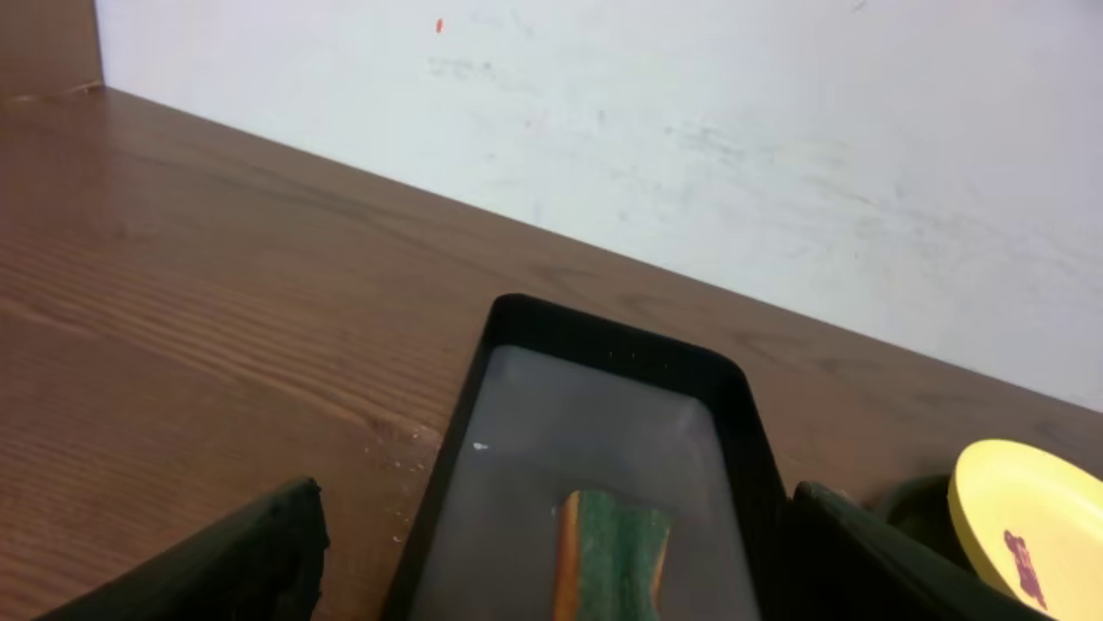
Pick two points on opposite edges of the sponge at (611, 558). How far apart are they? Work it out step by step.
Actual size ≈ 5.0 cm
Opposite edges: (560, 553), (663, 564)
Apparent size = √((663 - 560)² + (564 - 553)²) = 104 px
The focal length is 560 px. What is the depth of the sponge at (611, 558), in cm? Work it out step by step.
Depth = focal length · actual size / apparent size = 560 · 5.0 / 104 = 26.9 cm
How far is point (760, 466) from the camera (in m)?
0.343
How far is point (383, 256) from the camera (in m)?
0.475
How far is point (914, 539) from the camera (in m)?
0.363
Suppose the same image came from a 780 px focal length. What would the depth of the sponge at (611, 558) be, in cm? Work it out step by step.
Depth = focal length · actual size / apparent size = 780 · 5.0 / 104 = 37.5 cm
